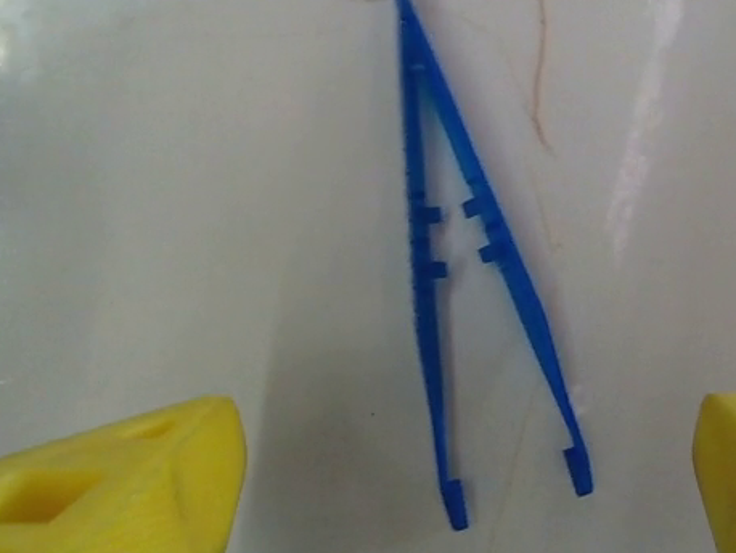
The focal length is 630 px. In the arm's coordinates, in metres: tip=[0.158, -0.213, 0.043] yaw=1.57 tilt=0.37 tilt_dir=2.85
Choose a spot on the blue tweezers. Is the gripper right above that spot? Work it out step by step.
Blue tweezers: pixel (420, 66)
Where the gripper would land: (453, 363)
Gap right in the image ≈ -0.005 m
Gap up in the image ≈ 0.055 m
Image right, in the arm's axes = (cos(yaw), sin(yaw)) = (cos(1.57), sin(1.57)) = (0.001, 1.000)
Image up, in the arm's axes = (-sin(yaw), cos(yaw)) = (-1.000, 0.001)
Move = gap right × image right + gap up × image up = -0.005 × (0.001, 1.000) + 0.055 × (-1.000, 0.001) = (-0.055, -0.005) m
Goal = tip + move = (0.158, -0.213) + (-0.055, -0.005) = (0.103, -0.218) m
Length of the move = √((-0.055)² + (-0.005)²) = 0.055 m
Lined up (within 0.02 m)? 0.055 ≥ 0.02, so no
